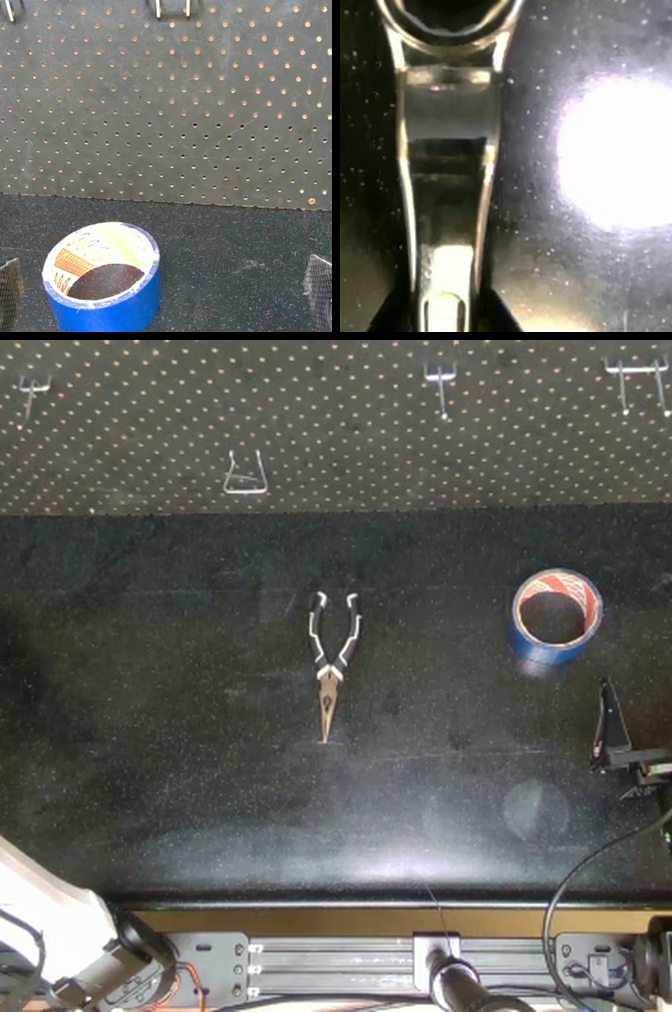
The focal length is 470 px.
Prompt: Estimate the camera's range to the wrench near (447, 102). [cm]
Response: 7.4 cm

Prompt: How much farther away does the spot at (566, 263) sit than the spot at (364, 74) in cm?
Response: 2.1 cm

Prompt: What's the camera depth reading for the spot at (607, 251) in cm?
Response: 9.8 cm

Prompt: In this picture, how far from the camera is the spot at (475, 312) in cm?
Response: 9.1 cm

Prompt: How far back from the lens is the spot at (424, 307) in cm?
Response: 8.8 cm

